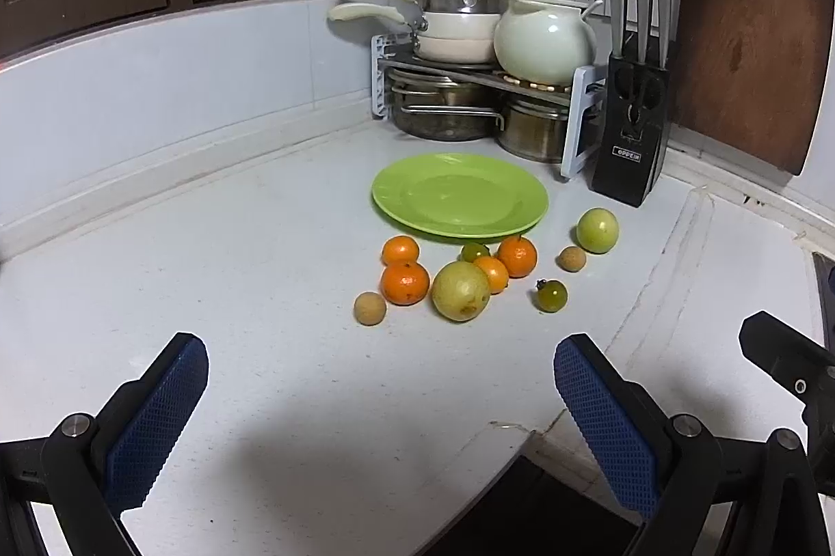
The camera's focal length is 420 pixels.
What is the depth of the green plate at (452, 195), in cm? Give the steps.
Real span ≈ 21.8 cm
Edges: (372, 187), (548, 204)
Apparent span = √((548 - 372)² + (204 - 187)²) = 177 px
Depth = focal length · real span / apparent span = 420 · 21.8 / 177 = 51.7 cm
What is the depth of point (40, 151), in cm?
42.2
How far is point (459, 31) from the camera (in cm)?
62.1
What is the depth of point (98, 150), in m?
0.486
